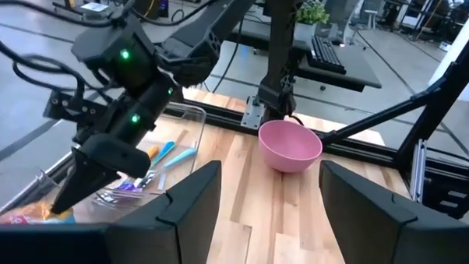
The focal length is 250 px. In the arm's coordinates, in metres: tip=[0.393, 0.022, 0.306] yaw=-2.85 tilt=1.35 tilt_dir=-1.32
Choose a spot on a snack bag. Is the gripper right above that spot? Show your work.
Snack bag: pixel (33, 213)
Where the gripper would land: below the picture
Gap right in the picture: about -0.235 m
Gap up in the picture: about 0.111 m
Picture right, in the arm's axes = (cos(yaw), sin(yaw)) = (cos(-2.85), sin(-2.85)) = (-0.958, -0.287)
Picture up, in the arm's axes = (-sin(yaw), cos(yaw)) = (0.287, -0.958)
Move = gap right * picture right + gap up * picture up = -0.235 * (-0.958, -0.287) + 0.111 * (0.287, -0.958) = (0.257, -0.039) m
Target = tip + move = (0.393, 0.022) + (0.257, -0.039) = (0.650, -0.017) m
Length of the move = sqrt(0.257^2 + (-0.039)^2) = 0.260 m
Lined up (within 0.02 m)? 0.260 >= 0.02, so no
